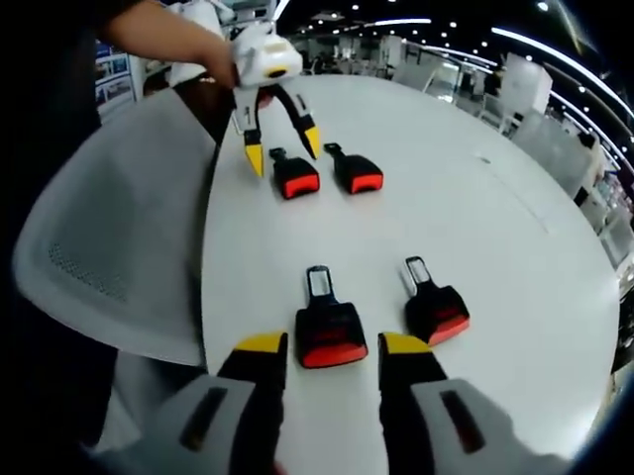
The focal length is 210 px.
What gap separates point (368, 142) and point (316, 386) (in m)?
0.407

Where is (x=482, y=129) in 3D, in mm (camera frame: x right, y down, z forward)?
(724, -515, 637)

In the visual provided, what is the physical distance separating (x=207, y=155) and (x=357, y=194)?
30.6 cm

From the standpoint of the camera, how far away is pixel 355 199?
0.865ft

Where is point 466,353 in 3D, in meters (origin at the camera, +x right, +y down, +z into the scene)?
(0.130, 0.102, 0.138)

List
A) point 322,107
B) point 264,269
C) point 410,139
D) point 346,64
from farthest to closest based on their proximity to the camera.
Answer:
point 346,64, point 322,107, point 410,139, point 264,269

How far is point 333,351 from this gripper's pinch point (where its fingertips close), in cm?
1.4

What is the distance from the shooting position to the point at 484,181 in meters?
0.321

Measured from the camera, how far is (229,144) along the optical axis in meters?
0.386

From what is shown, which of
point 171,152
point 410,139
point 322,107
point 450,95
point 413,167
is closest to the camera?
point 171,152

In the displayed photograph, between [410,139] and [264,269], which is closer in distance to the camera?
[264,269]

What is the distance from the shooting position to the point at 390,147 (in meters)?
0.369

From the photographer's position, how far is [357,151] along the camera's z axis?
1.149ft

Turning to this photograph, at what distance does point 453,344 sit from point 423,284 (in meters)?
0.066

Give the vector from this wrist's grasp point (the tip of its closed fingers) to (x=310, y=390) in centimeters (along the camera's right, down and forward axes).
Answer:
(-1.4, 5.0, 0.3)

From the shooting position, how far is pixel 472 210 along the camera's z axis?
0.260 meters

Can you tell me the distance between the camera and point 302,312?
153 millimetres

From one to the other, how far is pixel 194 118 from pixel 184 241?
0.302 metres

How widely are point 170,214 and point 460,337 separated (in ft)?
1.111

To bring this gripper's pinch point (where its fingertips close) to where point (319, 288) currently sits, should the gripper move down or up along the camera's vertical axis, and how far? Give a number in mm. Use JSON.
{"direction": "up", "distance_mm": 21}

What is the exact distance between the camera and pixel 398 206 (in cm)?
25.7

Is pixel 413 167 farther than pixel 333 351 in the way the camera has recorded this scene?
Yes

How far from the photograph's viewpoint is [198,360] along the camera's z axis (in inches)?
5.67

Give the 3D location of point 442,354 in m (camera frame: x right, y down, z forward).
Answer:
(0.103, 0.098, 0.141)

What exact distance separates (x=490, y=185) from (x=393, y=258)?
0.318m

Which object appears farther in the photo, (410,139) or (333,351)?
(410,139)

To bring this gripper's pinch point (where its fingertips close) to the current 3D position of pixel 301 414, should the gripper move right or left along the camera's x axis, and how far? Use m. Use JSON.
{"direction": "left", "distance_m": 0.020}
